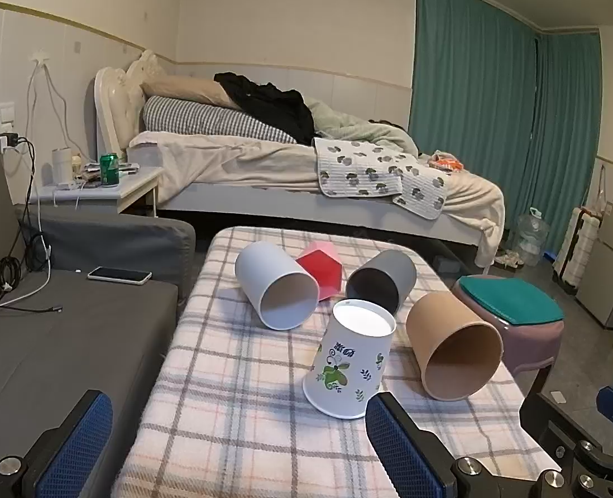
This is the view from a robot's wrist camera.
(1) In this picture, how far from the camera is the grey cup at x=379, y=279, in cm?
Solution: 42.6 centimeters
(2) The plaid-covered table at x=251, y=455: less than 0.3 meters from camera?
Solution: yes
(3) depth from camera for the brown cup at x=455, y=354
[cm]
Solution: 34.9 centimeters
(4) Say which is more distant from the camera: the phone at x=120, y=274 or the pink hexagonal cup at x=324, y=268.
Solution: the phone
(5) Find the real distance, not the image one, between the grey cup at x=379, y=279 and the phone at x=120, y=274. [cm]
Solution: 67.2 centimeters
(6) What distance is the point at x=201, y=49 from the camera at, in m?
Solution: 2.519 meters
